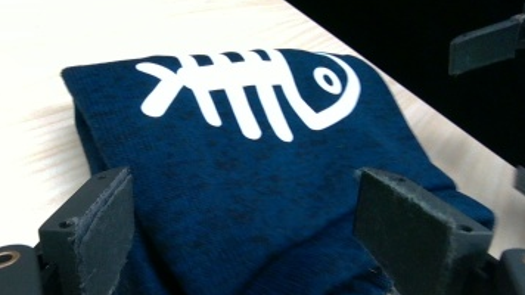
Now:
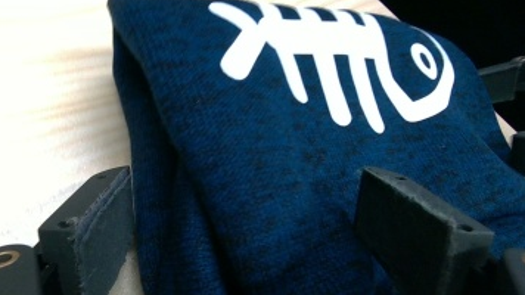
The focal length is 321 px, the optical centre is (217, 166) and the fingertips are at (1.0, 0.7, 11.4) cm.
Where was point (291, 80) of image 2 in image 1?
[205, 110]
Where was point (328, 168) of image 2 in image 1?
[240, 171]
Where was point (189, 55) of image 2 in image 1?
[116, 105]
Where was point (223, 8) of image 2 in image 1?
[147, 66]
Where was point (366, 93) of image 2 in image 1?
[274, 112]
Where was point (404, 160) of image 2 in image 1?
[311, 160]
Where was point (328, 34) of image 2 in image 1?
[237, 72]
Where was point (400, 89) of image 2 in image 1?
[306, 105]
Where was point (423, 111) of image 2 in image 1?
[327, 120]
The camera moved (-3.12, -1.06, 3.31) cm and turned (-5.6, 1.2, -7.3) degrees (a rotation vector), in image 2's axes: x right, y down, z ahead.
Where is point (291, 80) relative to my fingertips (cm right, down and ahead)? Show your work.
In image 1: (205, 110)
Lens distortion: small
With the camera's turn undone = (205, 110) rotated by (5.6, -1.2, 7.3) degrees = (207, 75)
Parallax in x = 207 - 291 = -84 px
Pixels from centre = 207 - 217 = -10 px
Depth = (focal length * move right - pixels from centre * move ahead) / parallax = (321 * (-3.12) - (-10) * 3.31) / (-84) = (-1001.52 - (-33.1)) / (-84) = -968.42 / (-84) = 11.5 cm
Right of the camera = (x - centre x) * depth / focal length = (291 - 217) * 11.5 / 321 = 2.7 cm
Down from the camera = (y - centre y) * depth / focal length = (80 - 166) * 11.5 / 321 = -3.1 cm
From the fingertips = (right, down, depth) - fingertips = (2.7, -3.1, 11.5) - (1.0, 0.7, 11.4) = (1.7, -3.8, 0.1) cm
Would the fingertips close on that exact spot? no
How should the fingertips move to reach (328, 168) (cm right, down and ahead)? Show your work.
In image 1: (240, 171)
Lens distortion: small
With the camera's turn undone = (240, 171) rotated by (5.6, -1.2, 7.3) degrees = (234, 142)
Parallax in x = 234 - 328 = -94 px
Pixels from centre = 234 - 217 = 17 px
Depth = (focal length * move right - pixels from centre * move ahead) / parallax = (321 * (-3.12) - 17 * 3.31) / (-94) = (-1001.52 - 56.27) / (-94) = -1057.79 / (-94) = 11.3 cm
Right of the camera = (x - centre x) * depth / focal length = (328 - 217) * 11.3 / 321 = 3.9 cm
Down from the camera = (y - centre y) * depth / focal length = (168 - 166) * 11.3 / 321 = 0.1 cm
From the fingertips = (right, down, depth) - fingertips = (3.9, 0.1, 11.3) - (1.0, 0.7, 11.4) = (2.9, -0.6, -0.1) cm
Would the fingertips close on that exact spot? maybe
